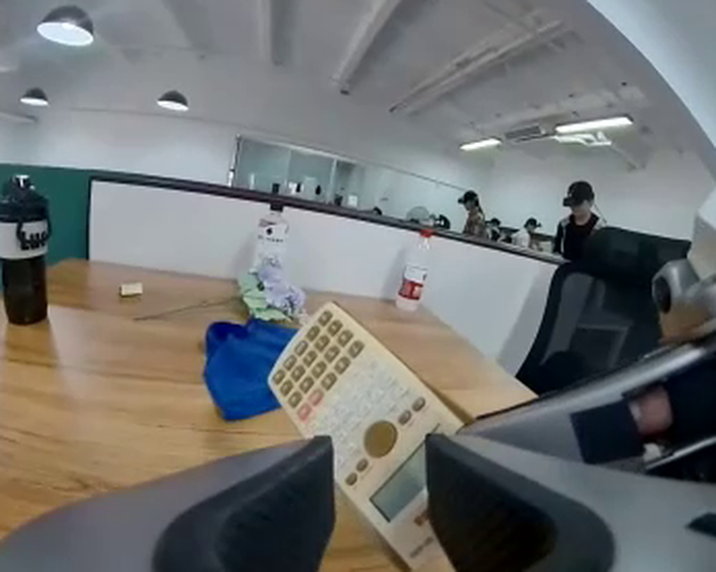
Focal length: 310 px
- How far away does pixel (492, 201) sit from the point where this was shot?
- 16.9 feet.
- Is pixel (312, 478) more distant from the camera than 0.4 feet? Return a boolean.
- False
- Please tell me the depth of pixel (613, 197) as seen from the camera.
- 11.8 feet.
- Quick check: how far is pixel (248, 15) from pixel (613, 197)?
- 18.4 feet.
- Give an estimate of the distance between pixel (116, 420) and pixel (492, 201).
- 19.0 feet.
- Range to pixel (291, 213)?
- 2.5 feet.
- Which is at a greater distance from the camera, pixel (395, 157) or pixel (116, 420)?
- Pixel (395, 157).
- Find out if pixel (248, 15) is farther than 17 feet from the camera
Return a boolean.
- False
